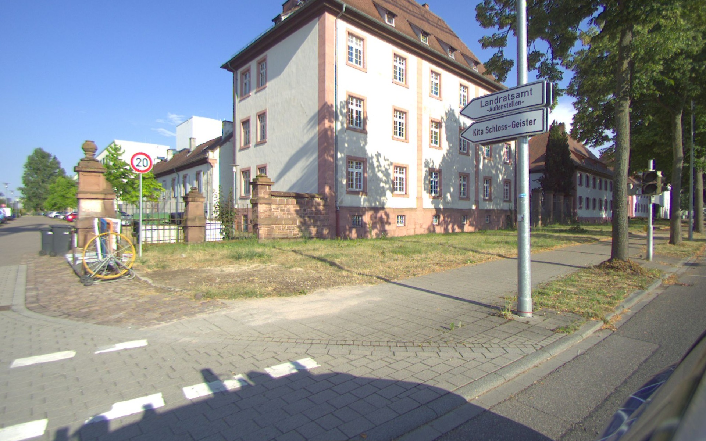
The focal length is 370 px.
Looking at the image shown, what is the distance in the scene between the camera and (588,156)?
49.4m

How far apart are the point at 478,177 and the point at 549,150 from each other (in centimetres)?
2157

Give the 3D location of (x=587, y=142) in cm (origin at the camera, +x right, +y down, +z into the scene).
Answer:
(1307, -389, 1995)

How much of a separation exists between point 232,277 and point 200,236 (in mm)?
6564

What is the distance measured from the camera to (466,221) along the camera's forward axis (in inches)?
1092

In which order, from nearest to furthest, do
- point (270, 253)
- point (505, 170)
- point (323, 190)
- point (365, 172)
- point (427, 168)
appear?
point (270, 253), point (323, 190), point (365, 172), point (427, 168), point (505, 170)

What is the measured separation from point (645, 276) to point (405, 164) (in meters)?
15.2

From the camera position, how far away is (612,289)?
7288 millimetres

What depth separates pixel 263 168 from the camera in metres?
23.4

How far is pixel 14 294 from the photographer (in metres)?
7.19

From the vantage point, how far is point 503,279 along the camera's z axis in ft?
27.1

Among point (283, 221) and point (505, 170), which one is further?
point (505, 170)

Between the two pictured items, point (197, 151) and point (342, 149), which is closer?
point (342, 149)

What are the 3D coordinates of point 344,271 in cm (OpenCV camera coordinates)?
(-9, 132, 907)

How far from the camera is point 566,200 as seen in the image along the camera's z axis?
43.3 m

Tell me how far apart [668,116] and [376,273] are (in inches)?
826

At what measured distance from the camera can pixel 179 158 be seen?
1652 inches

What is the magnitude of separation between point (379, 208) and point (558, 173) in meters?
32.5

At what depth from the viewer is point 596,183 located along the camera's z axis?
51498 millimetres

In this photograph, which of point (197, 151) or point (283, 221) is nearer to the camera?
point (283, 221)

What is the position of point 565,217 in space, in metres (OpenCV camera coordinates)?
(25.04, 0.12, 42.07)

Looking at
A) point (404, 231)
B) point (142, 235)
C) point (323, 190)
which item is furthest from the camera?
point (404, 231)

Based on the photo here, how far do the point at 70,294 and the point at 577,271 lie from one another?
11.3 metres
